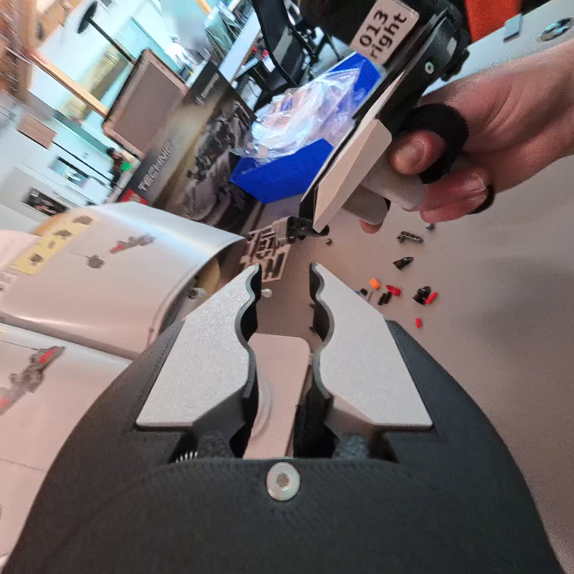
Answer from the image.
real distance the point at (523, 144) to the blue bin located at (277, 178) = 443 millimetres
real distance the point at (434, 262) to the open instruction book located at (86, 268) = 389 millimetres
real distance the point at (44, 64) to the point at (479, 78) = 7338 millimetres
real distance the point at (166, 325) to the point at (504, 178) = 312 millimetres
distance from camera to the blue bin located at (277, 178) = 564 millimetres
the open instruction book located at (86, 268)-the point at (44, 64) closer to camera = The open instruction book located at (86, 268)
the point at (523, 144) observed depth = 177 millimetres
